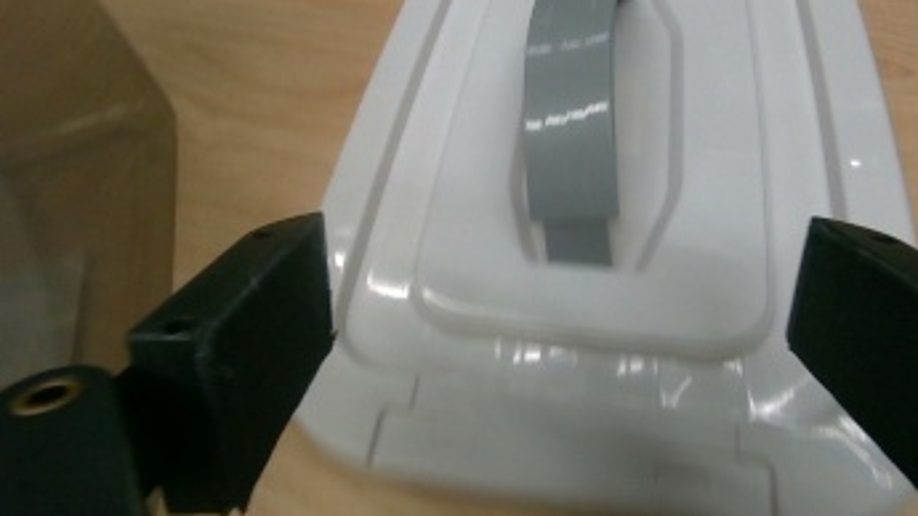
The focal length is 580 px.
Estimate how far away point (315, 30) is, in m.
0.254
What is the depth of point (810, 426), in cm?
13.9
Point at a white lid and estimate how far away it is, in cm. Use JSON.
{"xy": [600, 387], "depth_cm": 15.2}
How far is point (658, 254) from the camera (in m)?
0.171
